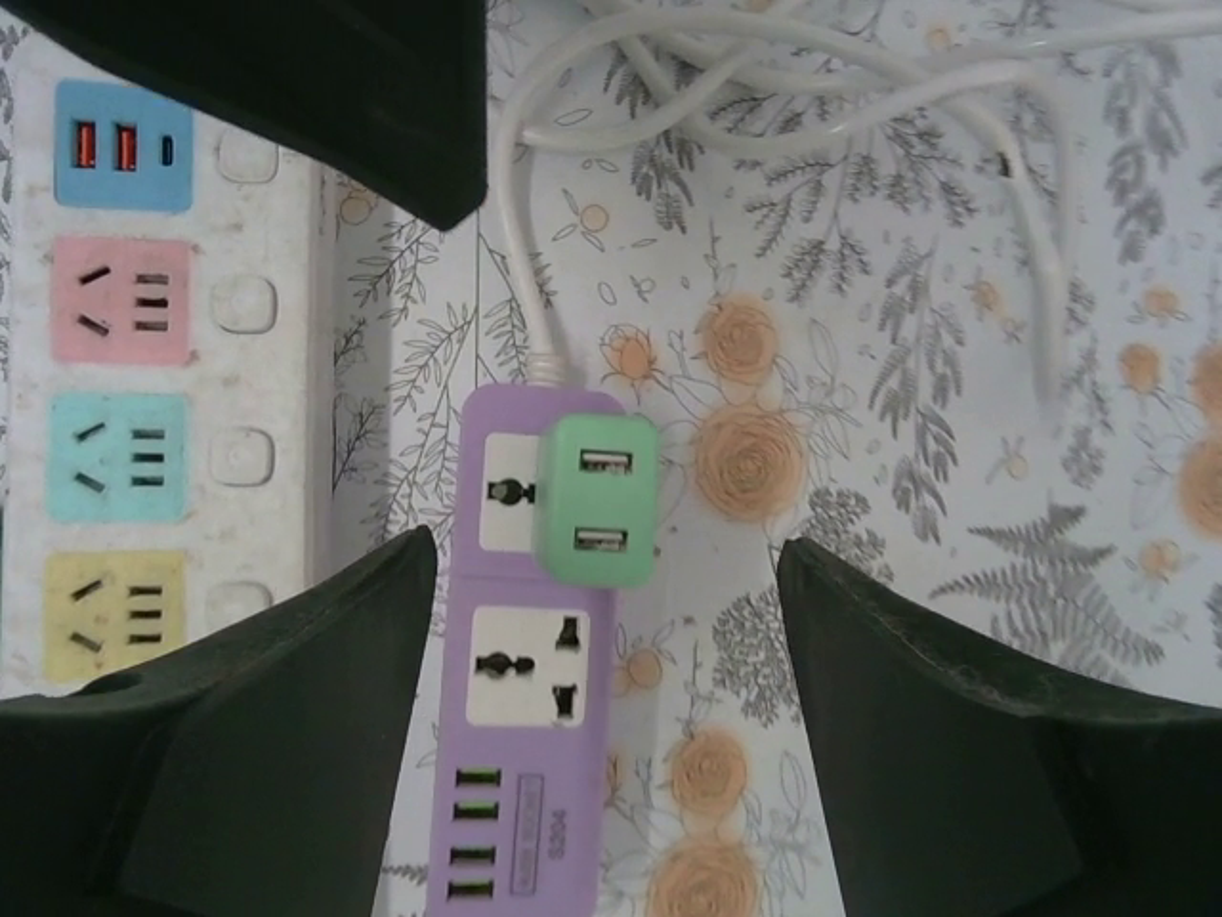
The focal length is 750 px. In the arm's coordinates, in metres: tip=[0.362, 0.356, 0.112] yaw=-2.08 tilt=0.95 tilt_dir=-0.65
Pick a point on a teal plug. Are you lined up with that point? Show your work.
Teal plug: at (596, 486)
Where the gripper would land if it went straight down: (587, 545)
Gap right in the picture: about 0.002 m
Gap up in the picture: about 0.014 m
Picture right, in the arm's axes = (cos(yaw), sin(yaw)) = (cos(-2.08), sin(-2.08)) = (-0.487, -0.873)
Picture up, in the arm's axes = (-sin(yaw), cos(yaw)) = (0.873, -0.487)
Move = gap right * picture right + gap up * picture up = 0.002 * (-0.487, -0.873) + 0.014 * (0.873, -0.487) = (0.011, -0.009) m
New position = tip + move = (0.362, 0.356) + (0.011, -0.009) = (0.373, 0.347) m
Distance to move = sqrt(0.011^2 + (-0.009)^2) = 0.014 m
Lined up (within 0.02 m)? 0.014 < 0.02, so yes
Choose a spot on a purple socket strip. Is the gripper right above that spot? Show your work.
Purple socket strip: at (516, 845)
Where the gripper would land if it went straight down: (587, 545)
Gap right in the picture: about -0.012 m
Gap up in the picture: about -0.088 m
Picture right, in the arm's axes = (cos(yaw), sin(yaw)) = (cos(-2.08), sin(-2.08)) = (-0.487, -0.873)
Picture up, in the arm's axes = (-sin(yaw), cos(yaw)) = (0.873, -0.487)
Move = gap right * picture right + gap up * picture up = -0.012 * (-0.487, -0.873) + (-0.088) * (0.873, -0.487) = (-0.071, 0.053) m
New position = tip + move = (0.362, 0.356) + (-0.071, 0.053) = (0.291, 0.409) m
Distance to move = sqrt((-0.071)^2 + 0.053^2) = 0.089 m
Lined up (within 0.02 m)? 0.089 >= 0.02, so no
